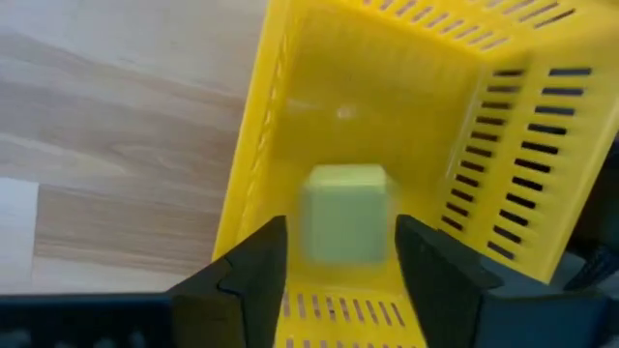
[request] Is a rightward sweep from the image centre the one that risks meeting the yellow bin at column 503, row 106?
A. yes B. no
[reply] A.
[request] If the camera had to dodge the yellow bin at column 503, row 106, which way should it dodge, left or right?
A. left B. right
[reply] A.
